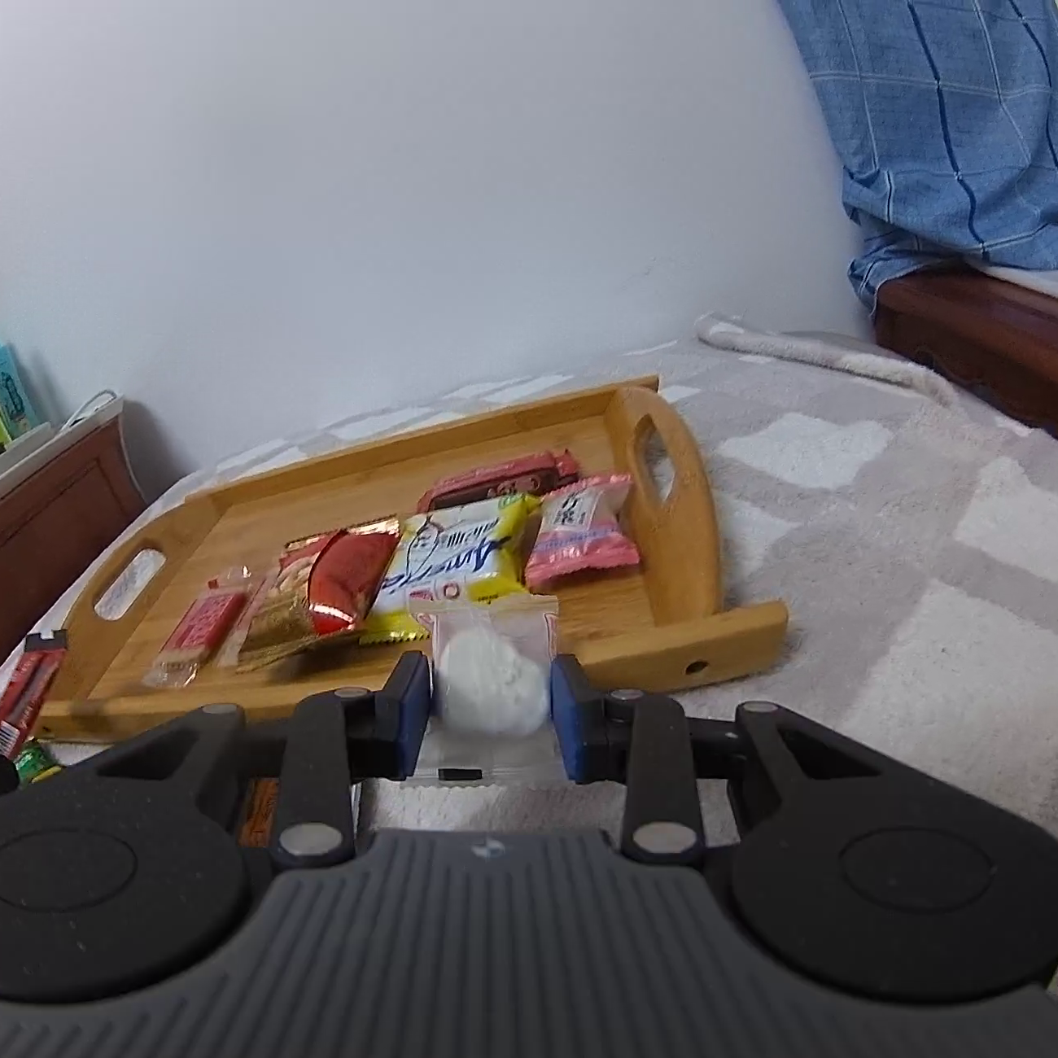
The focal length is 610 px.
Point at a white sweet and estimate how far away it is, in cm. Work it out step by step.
Location: (490, 688)
Opposite edges: (491, 628), (491, 734)
Apparent size = 734 - 628 = 106 px
True size ≈ 2.5 cm
Depth = focal length × true size / apparent size = 610 × 2.5 / 106 = 14.4 cm
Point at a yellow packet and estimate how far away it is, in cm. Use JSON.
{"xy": [454, 553], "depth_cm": 26.8}
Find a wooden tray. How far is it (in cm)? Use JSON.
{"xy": [657, 604], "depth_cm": 22.3}
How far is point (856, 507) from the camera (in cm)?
25.4
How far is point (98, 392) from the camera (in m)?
0.741
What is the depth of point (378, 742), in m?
0.095
